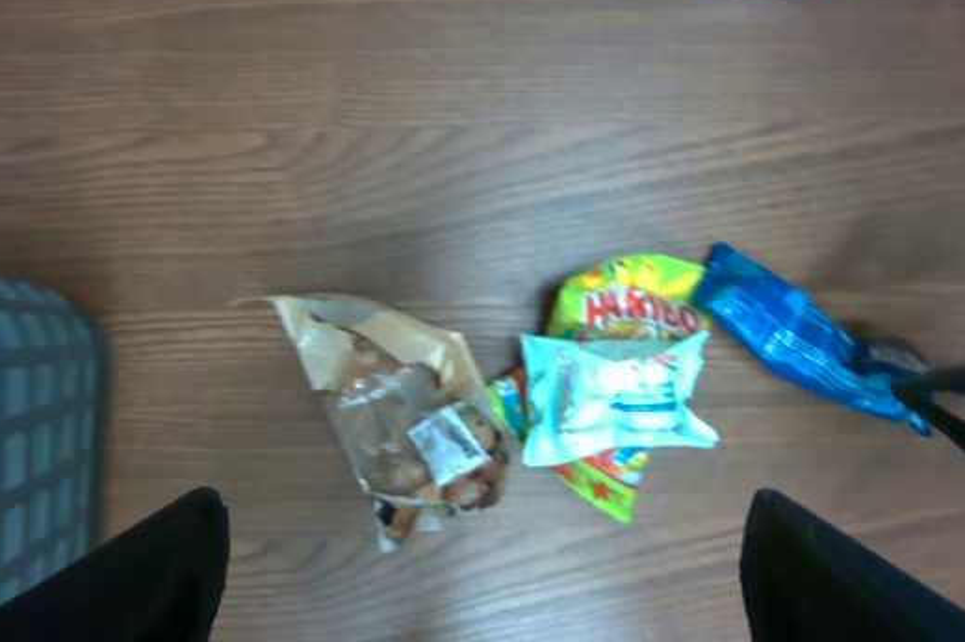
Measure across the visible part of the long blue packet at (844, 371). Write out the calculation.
Real size ≈ 18.3 cm
Edge pixels: (706, 272), (929, 432)
Apparent size = √((929 - 706)² + (432 - 272)²) = 274 px
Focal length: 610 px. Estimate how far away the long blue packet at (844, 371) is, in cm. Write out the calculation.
Depth = focal length · real size / apparent size = 610 · 18.3 / 274 = 40.7 cm
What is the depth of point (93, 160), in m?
0.415
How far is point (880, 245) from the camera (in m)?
0.432
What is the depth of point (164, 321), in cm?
41.8
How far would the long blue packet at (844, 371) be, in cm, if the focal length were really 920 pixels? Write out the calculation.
Depth = focal length · real size / apparent size = 920 · 18.3 / 274 = 61.4 cm
